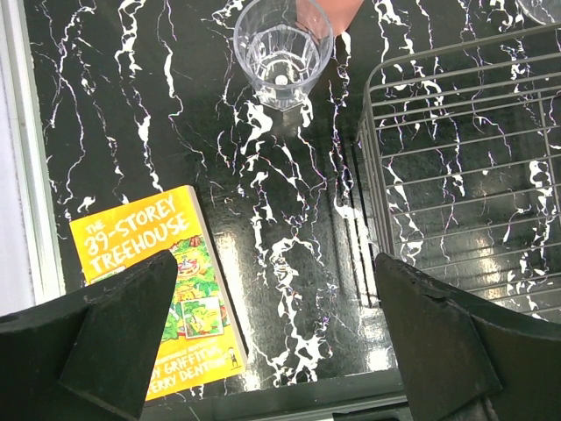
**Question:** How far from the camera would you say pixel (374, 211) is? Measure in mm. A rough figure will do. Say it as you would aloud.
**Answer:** Three hundred forty-three millimetres

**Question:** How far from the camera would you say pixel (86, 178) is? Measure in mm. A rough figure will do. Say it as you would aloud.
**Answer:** Three hundred seventy millimetres

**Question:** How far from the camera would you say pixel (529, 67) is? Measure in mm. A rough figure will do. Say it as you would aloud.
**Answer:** Three hundred seventy-six millimetres

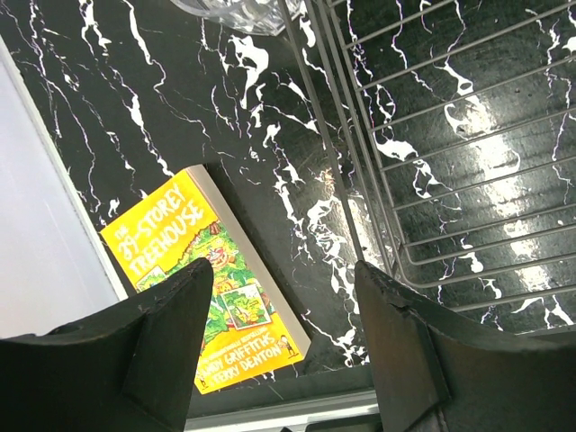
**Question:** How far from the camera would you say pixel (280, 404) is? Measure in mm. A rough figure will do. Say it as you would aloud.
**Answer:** Three hundred eighty-seven millimetres

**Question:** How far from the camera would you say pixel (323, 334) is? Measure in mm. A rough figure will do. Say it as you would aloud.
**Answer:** Three hundred thirty-one millimetres

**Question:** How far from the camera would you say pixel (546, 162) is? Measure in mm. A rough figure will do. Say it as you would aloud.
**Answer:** Two hundred forty-seven millimetres

